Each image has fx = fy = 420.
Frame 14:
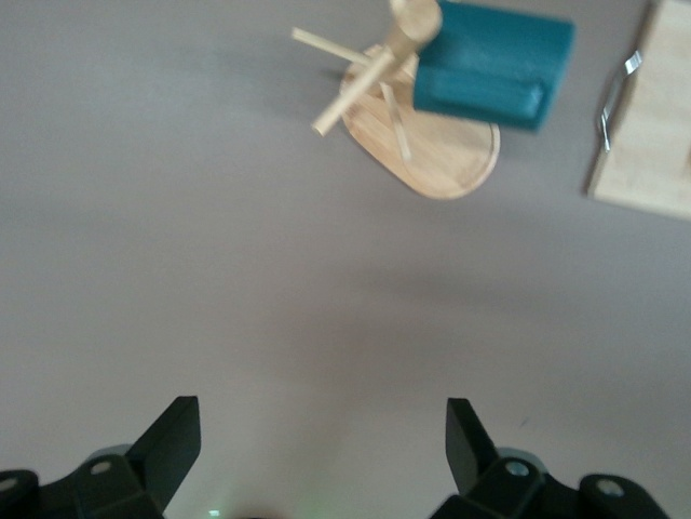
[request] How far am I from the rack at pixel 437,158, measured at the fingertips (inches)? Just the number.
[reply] 17.1
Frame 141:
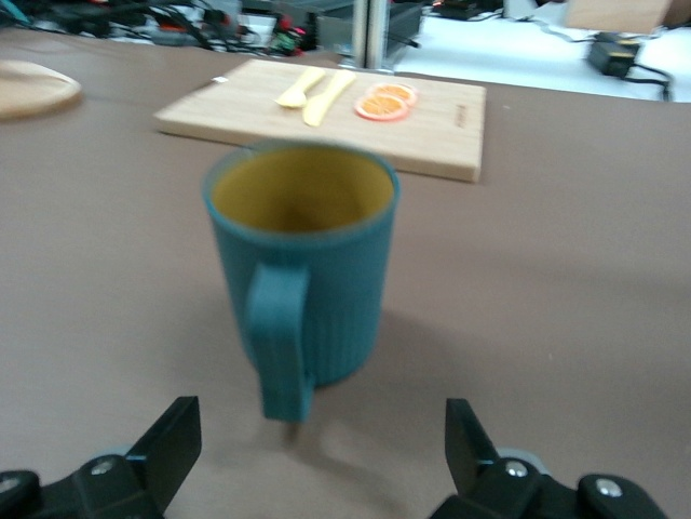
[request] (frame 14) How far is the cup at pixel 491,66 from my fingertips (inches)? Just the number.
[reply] 9.3
